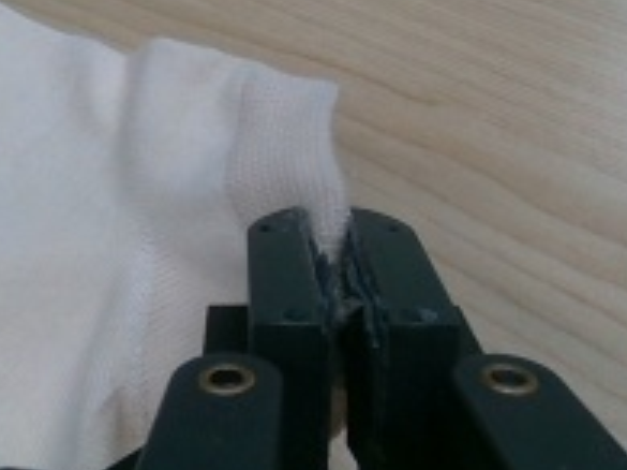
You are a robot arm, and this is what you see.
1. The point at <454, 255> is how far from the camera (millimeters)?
About 174 mm.
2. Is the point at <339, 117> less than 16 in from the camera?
Yes.
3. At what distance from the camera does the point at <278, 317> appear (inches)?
About 3 in.
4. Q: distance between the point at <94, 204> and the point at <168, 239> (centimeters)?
About 2 cm.
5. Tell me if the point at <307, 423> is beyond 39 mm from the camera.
Yes.
